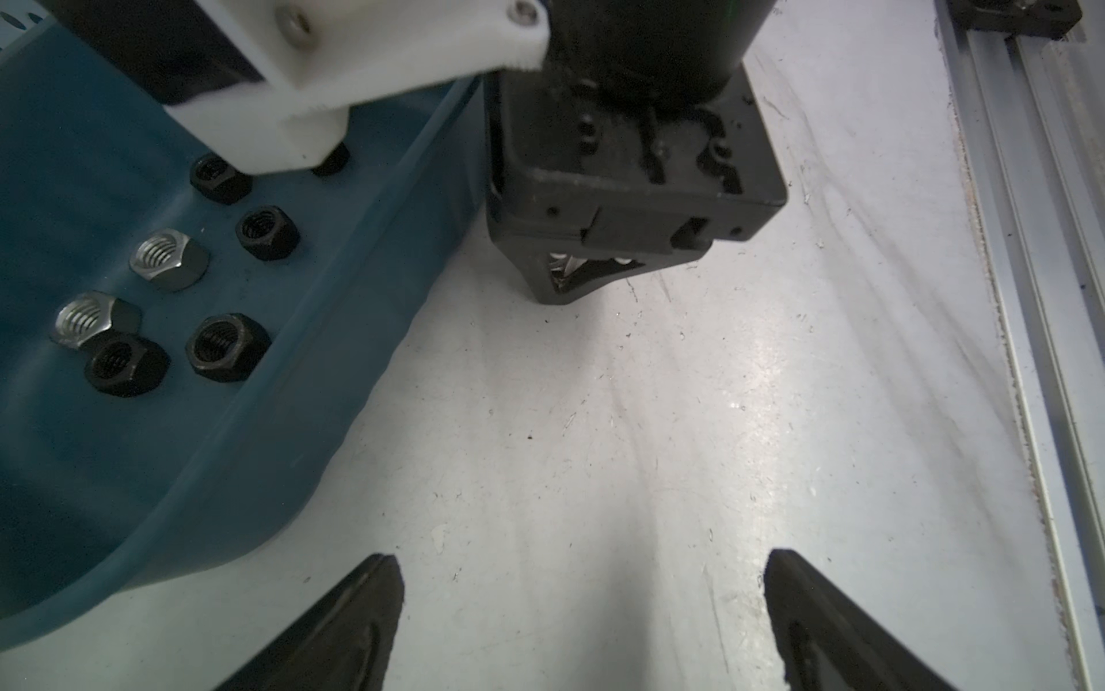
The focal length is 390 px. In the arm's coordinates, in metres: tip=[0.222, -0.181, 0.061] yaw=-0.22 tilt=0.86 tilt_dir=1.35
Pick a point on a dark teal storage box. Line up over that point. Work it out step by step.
Dark teal storage box: pixel (147, 485)
Where the gripper would land: (567, 549)
Offset right in the picture ≈ -0.157 m
Offset up in the picture ≈ 0.022 m
Picture right, in the arm's axes = (cos(yaw), sin(yaw)) = (cos(-0.22), sin(-0.22)) = (0.976, -0.218)
Picture up, in the arm's axes = (-sin(yaw), cos(yaw)) = (0.218, 0.976)
Move = offset right · picture right + offset up · picture up = -0.157 · (0.976, -0.218) + 0.022 · (0.218, 0.976) = (-0.148, 0.056) m
New position = tip + move = (0.222, -0.181) + (-0.148, 0.056) = (0.074, -0.125) m
Distance to move = √((-0.148)² + 0.056²) = 0.158 m
Lined up before the move (within 0.02 m)? 0.158 ≥ 0.02, so no
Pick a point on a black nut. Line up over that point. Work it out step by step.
Black nut: pixel (228, 344)
Where the gripper would land: (567, 549)
Offset right in the picture ≈ -0.138 m
Offset up in the picture ≈ 0.073 m
Picture right, in the arm's axes = (cos(yaw), sin(yaw)) = (cos(-0.22), sin(-0.22)) = (0.976, -0.218)
Picture up, in the arm's axes = (-sin(yaw), cos(yaw)) = (0.218, 0.976)
Move = offset right · picture right + offset up · picture up = -0.138 · (0.976, -0.218) + 0.073 · (0.218, 0.976) = (-0.119, 0.101) m
New position = tip + move = (0.222, -0.181) + (-0.119, 0.101) = (0.103, -0.080) m
Distance to move = √((-0.119)² + 0.101²) = 0.156 m
Lined up before the move (within 0.02 m)? 0.156 ≥ 0.02, so no
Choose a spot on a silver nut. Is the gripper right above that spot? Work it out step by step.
Silver nut: pixel (170, 260)
Where the gripper would land: (567, 549)
Offset right in the picture ≈ -0.168 m
Offset up in the picture ≈ 0.106 m
Picture right, in the arm's axes = (cos(yaw), sin(yaw)) = (cos(-0.22), sin(-0.22)) = (0.976, -0.218)
Picture up, in the arm's axes = (-sin(yaw), cos(yaw)) = (0.218, 0.976)
Move = offset right · picture right + offset up · picture up = -0.168 · (0.976, -0.218) + 0.106 · (0.218, 0.976) = (-0.141, 0.140) m
New position = tip + move = (0.222, -0.181) + (-0.141, 0.140) = (0.081, -0.041) m
Distance to move = √((-0.141)² + 0.140²) = 0.199 m
Lined up (within 0.02 m)? 0.199 ≥ 0.02, so no
